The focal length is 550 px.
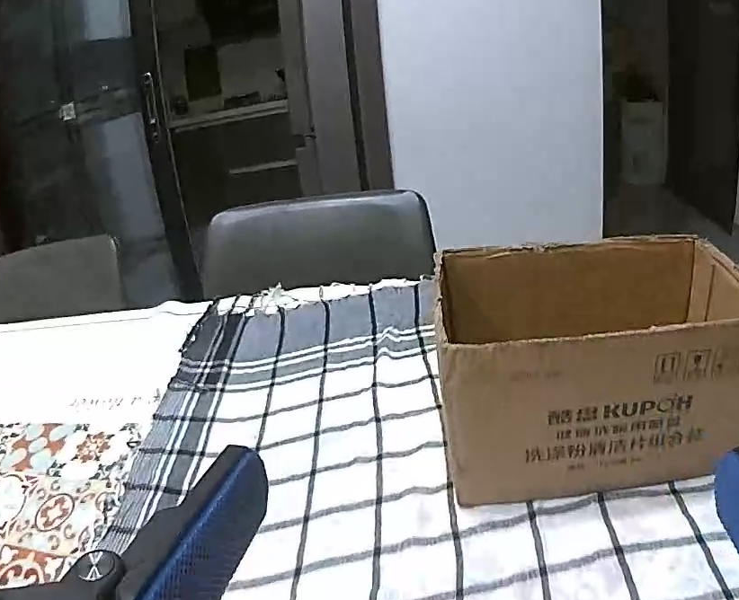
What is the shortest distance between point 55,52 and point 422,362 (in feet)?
5.555

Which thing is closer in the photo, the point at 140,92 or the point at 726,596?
the point at 726,596

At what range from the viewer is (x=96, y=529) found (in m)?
0.429

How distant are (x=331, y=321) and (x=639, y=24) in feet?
11.230

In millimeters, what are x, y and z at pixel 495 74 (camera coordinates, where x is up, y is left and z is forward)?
(601, -314, 1350)

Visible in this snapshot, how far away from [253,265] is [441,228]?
2.679 feet

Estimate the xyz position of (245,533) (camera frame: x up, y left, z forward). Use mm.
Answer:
(-48, 28, 107)

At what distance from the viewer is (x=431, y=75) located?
1368mm

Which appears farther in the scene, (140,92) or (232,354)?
(140,92)

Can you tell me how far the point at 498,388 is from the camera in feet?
1.105

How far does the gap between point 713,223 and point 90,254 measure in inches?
118.56

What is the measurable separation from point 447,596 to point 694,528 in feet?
0.608

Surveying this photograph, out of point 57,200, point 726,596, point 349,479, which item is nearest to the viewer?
point 726,596

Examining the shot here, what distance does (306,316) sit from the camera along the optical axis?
73.8cm

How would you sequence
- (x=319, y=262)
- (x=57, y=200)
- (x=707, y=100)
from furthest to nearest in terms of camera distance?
(x=707, y=100) > (x=57, y=200) > (x=319, y=262)

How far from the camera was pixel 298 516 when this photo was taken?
420 millimetres

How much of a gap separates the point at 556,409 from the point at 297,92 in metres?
1.563

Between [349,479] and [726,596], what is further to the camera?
[349,479]

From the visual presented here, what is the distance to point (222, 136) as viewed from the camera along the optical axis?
341.4cm

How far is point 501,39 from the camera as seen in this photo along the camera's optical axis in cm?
130.5

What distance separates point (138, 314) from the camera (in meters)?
0.839

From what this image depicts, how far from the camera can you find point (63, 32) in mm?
1466

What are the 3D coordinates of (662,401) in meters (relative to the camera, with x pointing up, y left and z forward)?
(-0.070, -0.193, 0.329)
